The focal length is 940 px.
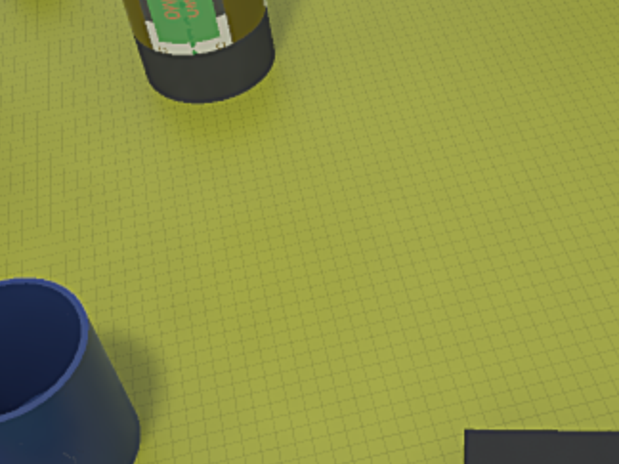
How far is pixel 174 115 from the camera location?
606 mm

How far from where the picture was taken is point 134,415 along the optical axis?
44.9 centimetres

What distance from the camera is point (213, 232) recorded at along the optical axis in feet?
1.757

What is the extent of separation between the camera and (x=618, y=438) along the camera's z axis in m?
0.388

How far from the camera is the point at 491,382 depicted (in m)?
0.449

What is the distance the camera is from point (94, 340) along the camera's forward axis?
399mm
